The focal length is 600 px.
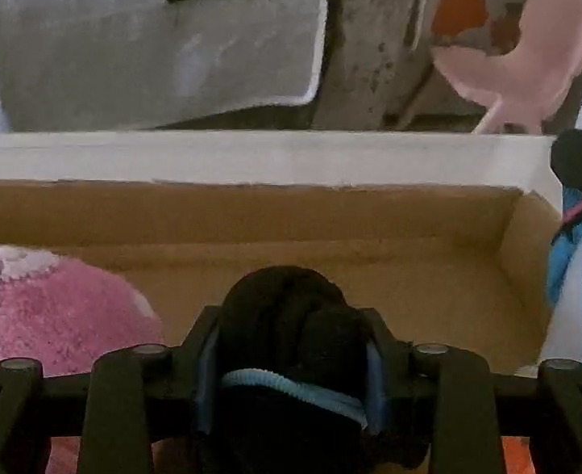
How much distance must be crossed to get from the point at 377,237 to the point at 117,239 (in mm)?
129

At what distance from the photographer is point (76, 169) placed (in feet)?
1.10

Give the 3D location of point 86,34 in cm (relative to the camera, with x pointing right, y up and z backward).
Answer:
(-31.7, 30.8, -86.5)

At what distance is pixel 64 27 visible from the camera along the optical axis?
84.8cm

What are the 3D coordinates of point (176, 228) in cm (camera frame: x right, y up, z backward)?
(-5.4, 0.3, -28.2)

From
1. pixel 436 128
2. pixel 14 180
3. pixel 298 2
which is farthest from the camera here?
pixel 436 128

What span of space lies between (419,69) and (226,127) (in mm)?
554

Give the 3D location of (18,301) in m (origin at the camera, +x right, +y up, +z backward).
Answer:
(-0.076, -0.019, -0.159)

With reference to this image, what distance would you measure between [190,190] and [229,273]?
0.142ft

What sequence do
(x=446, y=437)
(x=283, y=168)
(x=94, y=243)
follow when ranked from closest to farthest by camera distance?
(x=446, y=437) → (x=94, y=243) → (x=283, y=168)

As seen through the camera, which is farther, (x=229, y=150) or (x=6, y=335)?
(x=229, y=150)

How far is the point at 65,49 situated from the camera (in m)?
0.87

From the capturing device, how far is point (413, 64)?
1376 mm

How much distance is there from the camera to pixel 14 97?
886 millimetres

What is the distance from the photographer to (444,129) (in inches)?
59.75

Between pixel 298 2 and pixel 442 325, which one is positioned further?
pixel 298 2

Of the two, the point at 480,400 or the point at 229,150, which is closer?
the point at 480,400

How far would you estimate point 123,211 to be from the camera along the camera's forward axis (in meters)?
0.27

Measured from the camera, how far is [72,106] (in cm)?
93.5

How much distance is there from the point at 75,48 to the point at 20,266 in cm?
81.0

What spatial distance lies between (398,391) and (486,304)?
20.8 cm

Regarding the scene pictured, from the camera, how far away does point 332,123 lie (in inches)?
46.59

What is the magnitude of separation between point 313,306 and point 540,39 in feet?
4.36
